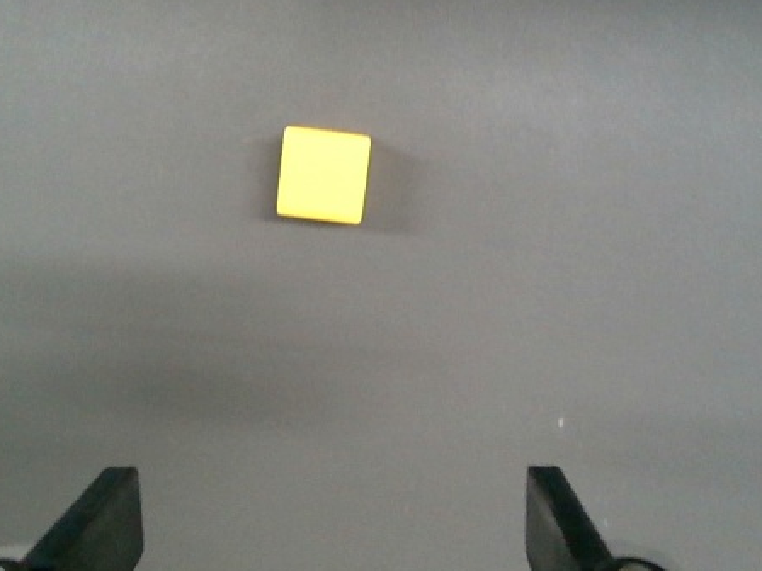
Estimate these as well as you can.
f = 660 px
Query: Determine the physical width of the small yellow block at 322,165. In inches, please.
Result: About 1.9 inches across.
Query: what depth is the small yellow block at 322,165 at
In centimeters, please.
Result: About 37.5 centimeters.
